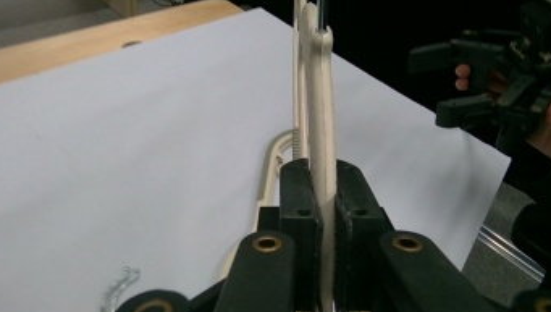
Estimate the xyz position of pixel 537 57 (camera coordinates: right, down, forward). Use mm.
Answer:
(219, -82, 289)

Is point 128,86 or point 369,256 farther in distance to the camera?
point 128,86

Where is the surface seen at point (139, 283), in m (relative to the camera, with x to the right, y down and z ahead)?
(-0.108, 0.101, 0.276)

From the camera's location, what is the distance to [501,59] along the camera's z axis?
314 millimetres

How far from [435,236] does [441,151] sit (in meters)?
0.153

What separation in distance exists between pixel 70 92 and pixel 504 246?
144.1 cm

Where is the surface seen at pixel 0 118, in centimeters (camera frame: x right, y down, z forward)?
(-27.7, -3.7, 35.8)

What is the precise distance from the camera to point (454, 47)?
13.47 inches

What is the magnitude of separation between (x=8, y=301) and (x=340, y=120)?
1.286 ft

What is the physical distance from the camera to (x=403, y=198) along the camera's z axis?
402 millimetres

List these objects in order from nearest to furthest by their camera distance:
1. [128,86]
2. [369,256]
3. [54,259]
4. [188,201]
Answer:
[369,256], [54,259], [188,201], [128,86]

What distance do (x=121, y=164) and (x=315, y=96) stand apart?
1.016 feet

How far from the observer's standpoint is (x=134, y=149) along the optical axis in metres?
0.369

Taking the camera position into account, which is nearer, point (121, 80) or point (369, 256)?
point (369, 256)

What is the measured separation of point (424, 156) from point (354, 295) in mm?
427

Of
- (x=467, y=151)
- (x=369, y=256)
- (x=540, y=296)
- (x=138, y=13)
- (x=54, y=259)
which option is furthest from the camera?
(x=138, y=13)

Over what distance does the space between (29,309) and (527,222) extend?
0.491 meters

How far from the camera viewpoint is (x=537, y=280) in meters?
1.192

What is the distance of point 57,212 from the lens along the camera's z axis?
30.2 centimetres

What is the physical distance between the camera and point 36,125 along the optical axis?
362 mm

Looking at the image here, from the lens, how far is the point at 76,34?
1.684ft

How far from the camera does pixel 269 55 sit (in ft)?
1.811
